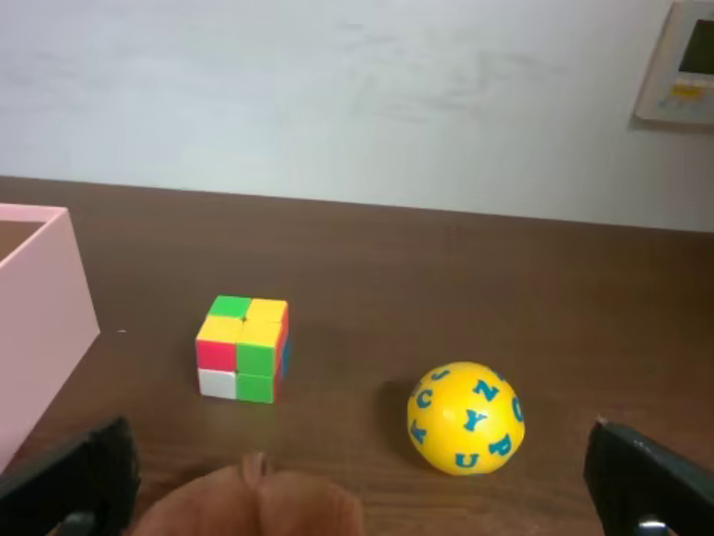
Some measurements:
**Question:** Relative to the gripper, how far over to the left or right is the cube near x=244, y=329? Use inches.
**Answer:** 3.1 left

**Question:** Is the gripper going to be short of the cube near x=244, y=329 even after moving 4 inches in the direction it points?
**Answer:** yes

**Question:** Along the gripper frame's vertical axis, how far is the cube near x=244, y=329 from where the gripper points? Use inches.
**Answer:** 3.7 down

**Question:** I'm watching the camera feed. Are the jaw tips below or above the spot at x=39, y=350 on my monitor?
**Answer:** below

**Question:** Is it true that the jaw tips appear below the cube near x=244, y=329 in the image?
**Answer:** yes

